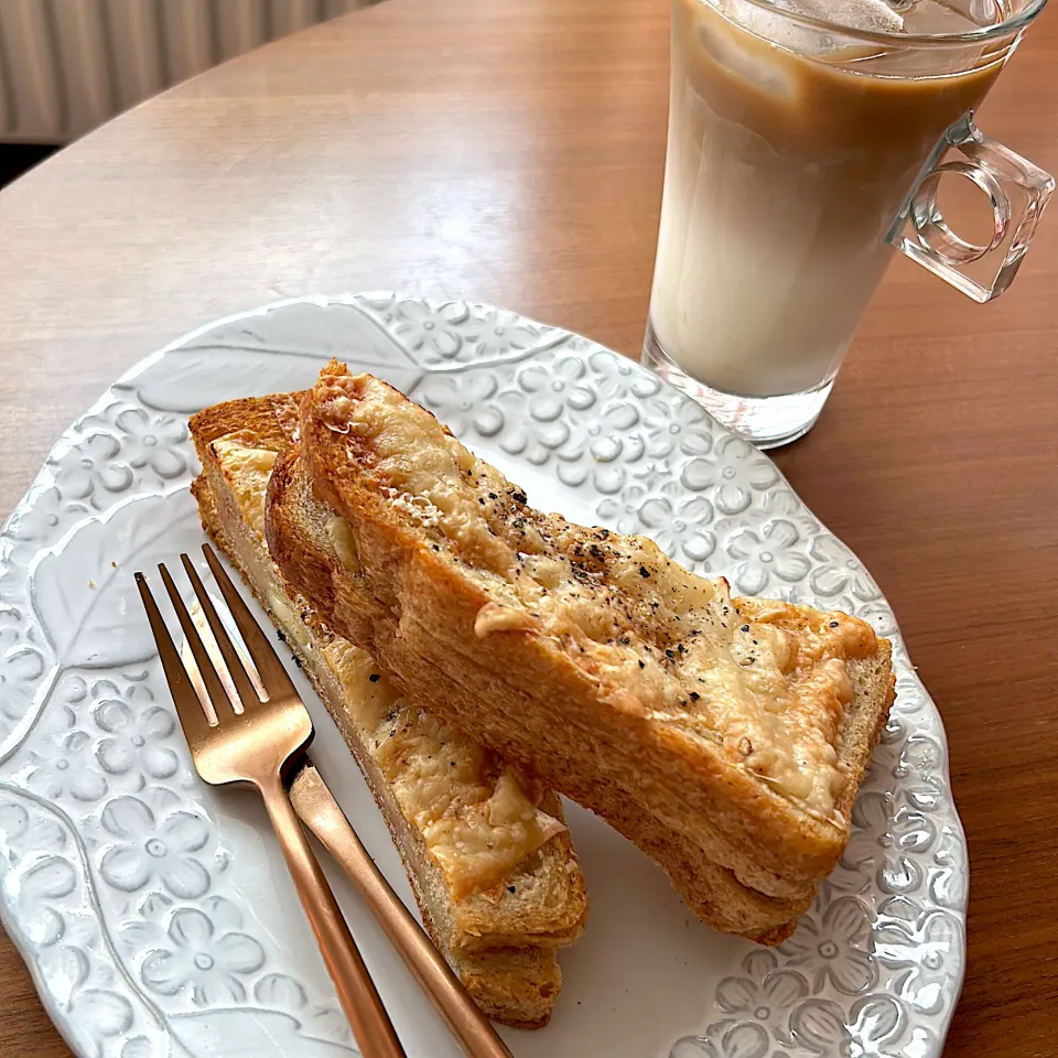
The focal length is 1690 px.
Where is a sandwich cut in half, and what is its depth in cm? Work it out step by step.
Location: (411, 756)
Endpoints: (200, 412), (557, 994)
Span in the image = √((557 - 200)² + (994 - 412)²) = 683 px
Physical span ≈ 12.2 cm
Distance from the camera = focal length × physical span / span in the image = 1690 × 12.2 / 683 = 30.2 cm
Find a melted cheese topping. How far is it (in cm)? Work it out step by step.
Location: (622, 605)
Endpoints: (322, 411), (838, 746)
Span in the image = √((838 - 322)² + (746 - 411)²) = 615 px
Physical span ≈ 11.1 cm
Distance from the camera = focal length × physical span / span in the image = 1690 × 11.1 / 615 = 30.5 cm
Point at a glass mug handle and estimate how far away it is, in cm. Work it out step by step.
Location: (1003, 197)
Endpoints: (952, 285), (994, 142)
Span in the image = √((994 - 952)² + (285 - 142)²) = 149 px
Physical span ≈ 3.1 cm
Distance from the camera = focal length × physical span / span in the image = 1690 × 3.1 / 149 = 35.2 cm
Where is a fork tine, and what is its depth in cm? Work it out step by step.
Location: (174, 672)
Endpoints: (139, 573), (201, 741)
Span in the image = √((201 - 139)² + (741 - 573)²) = 179 px
Physical span ≈ 3.4 cm
Distance from the camera = focal length × physical span / span in the image = 1690 × 3.4 / 179 = 32.1 cm
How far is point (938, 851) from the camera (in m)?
0.312
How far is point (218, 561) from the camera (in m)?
0.350
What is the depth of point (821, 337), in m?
0.380
